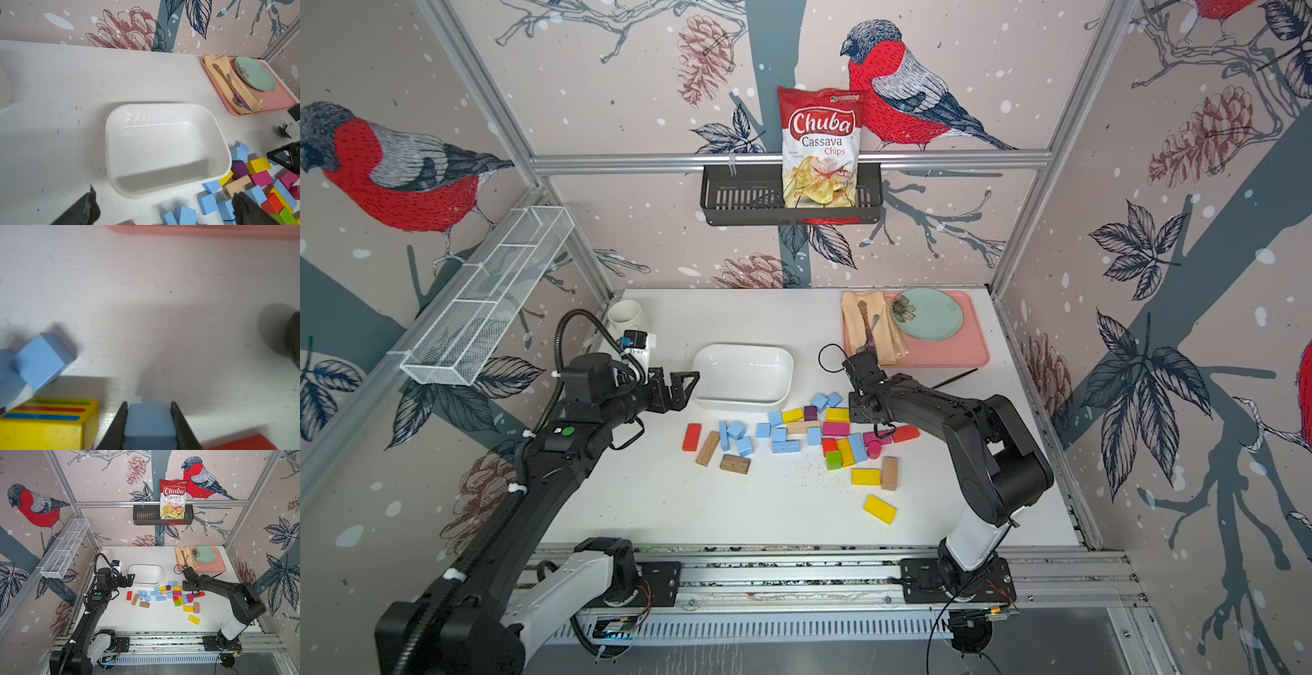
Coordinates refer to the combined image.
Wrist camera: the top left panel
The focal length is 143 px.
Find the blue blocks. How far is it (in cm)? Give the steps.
Pixel: (185, 217)
Edges: (175, 217), (196, 220)
Span in pixels = √((196 - 175)² + (220 - 217)²) = 21 px
True span ≈ 3.8 cm
Depth = focal length × true span / span in pixels = 143 × 3.8 / 21 = 25.9 cm
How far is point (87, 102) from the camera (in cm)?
34.2
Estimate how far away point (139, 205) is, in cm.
26.3
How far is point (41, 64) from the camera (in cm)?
35.8
